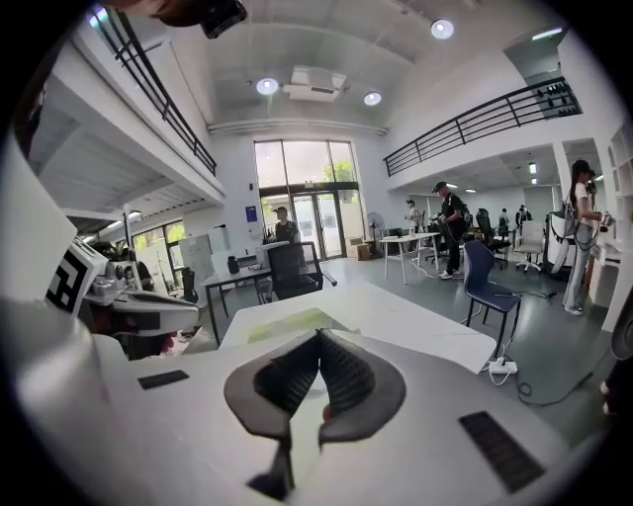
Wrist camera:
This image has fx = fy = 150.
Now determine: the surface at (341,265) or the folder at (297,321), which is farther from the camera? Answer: The surface at (341,265)
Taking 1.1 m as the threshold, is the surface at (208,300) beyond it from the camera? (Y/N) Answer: Y
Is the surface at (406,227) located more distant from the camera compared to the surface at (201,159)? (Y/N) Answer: Y
